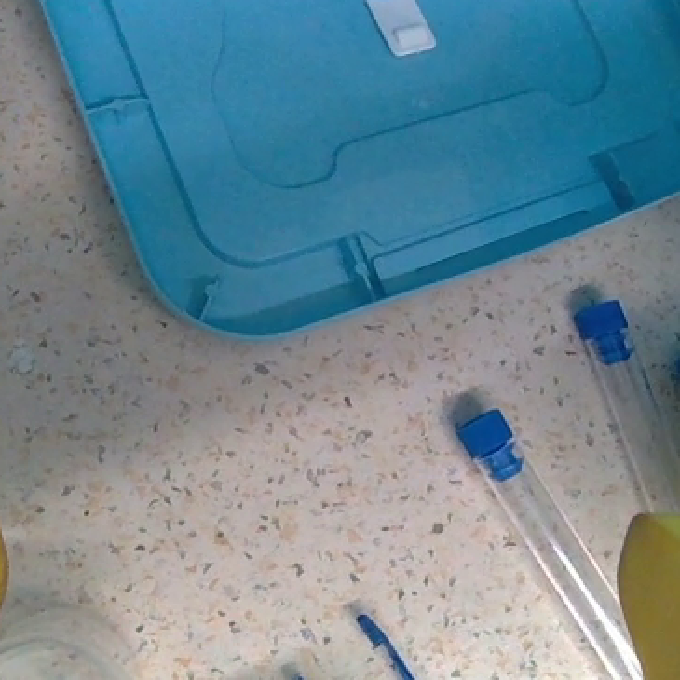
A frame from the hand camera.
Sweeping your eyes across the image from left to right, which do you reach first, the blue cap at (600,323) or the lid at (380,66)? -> the lid
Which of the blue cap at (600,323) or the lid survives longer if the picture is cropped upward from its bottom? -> the lid
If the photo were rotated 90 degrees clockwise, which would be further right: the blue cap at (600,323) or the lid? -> the lid
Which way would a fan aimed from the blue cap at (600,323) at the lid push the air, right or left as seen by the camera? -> left
